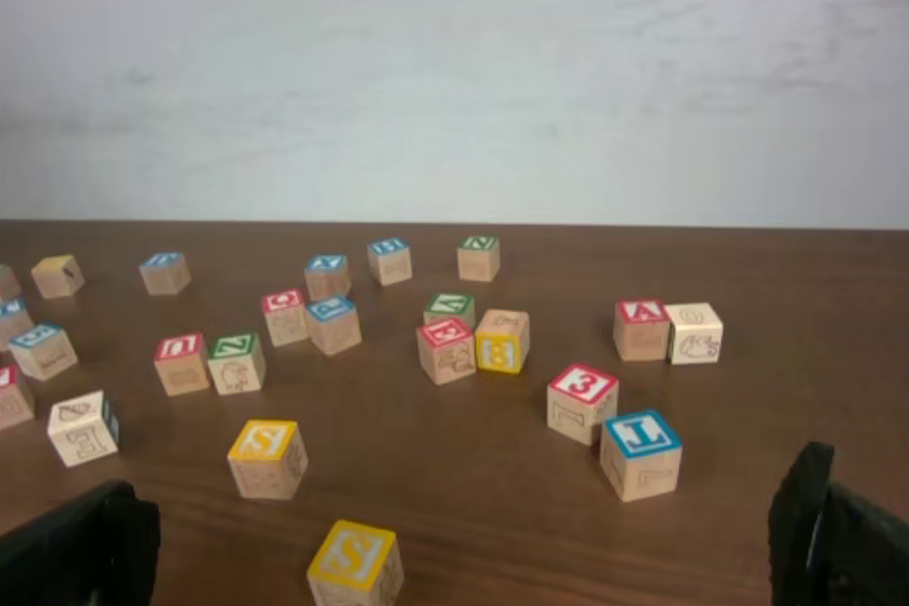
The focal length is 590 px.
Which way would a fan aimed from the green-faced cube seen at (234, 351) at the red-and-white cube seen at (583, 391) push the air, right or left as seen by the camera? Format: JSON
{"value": "right"}
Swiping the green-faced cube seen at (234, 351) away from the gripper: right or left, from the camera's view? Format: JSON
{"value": "left"}
